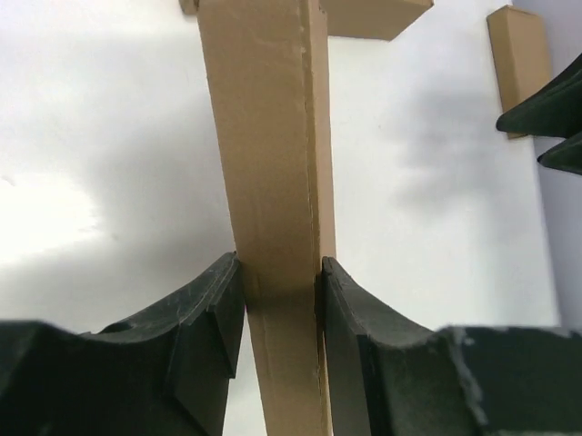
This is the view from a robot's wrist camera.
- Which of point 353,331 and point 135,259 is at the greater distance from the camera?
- point 135,259
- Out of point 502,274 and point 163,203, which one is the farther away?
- point 502,274
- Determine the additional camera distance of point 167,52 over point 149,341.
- about 9 inches
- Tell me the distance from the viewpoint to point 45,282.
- about 9 inches
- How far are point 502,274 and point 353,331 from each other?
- about 21 inches
